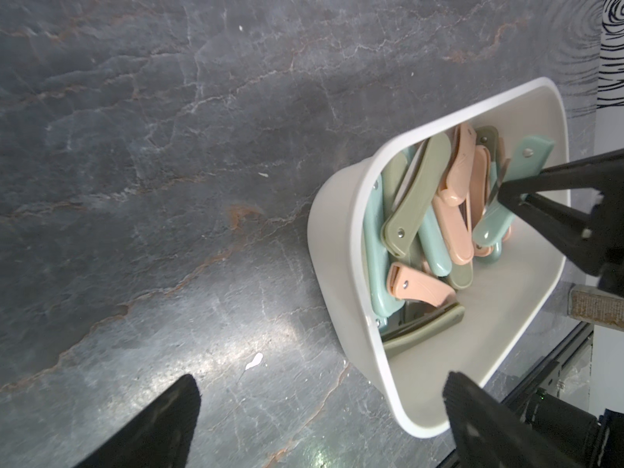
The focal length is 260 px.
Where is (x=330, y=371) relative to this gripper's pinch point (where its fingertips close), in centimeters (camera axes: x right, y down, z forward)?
(1.1, 4.2, 9.4)

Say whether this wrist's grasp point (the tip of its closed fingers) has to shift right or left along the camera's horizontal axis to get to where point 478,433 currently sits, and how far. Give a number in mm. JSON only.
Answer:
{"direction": "right", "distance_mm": 46}

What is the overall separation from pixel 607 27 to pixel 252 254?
2.381ft

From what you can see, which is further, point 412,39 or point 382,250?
point 412,39

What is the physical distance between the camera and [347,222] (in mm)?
110

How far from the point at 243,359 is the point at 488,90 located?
12.78 inches

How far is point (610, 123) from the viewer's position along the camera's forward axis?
17.86 inches

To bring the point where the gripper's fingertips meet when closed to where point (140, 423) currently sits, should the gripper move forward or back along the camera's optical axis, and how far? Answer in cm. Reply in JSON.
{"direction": "back", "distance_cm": 2.5}

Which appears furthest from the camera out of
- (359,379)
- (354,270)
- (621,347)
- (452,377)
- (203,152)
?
(621,347)

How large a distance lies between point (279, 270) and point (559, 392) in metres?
0.54

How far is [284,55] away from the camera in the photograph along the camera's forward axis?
155 millimetres

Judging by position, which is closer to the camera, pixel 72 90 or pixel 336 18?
pixel 72 90

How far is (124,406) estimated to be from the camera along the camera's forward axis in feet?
0.42

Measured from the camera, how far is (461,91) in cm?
24.4

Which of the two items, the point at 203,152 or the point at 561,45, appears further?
the point at 561,45

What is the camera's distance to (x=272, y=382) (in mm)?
166

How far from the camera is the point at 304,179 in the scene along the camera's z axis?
0.550 ft

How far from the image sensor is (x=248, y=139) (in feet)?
0.49

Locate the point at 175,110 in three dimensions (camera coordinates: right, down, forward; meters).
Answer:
(-0.066, -0.056, 0.130)

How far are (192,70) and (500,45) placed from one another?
12.33 inches

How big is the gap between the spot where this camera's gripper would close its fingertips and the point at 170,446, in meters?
0.05

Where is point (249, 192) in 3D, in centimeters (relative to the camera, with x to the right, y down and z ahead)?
(-3.5, -2.2, 15.1)

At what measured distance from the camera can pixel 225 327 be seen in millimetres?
149

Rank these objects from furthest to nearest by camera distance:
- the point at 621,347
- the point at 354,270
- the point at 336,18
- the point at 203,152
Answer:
the point at 621,347
the point at 336,18
the point at 203,152
the point at 354,270

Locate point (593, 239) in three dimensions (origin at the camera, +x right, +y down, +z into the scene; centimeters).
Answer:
(16.8, 0.3, 15.0)

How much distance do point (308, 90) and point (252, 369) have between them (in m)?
0.17

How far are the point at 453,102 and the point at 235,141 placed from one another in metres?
0.21
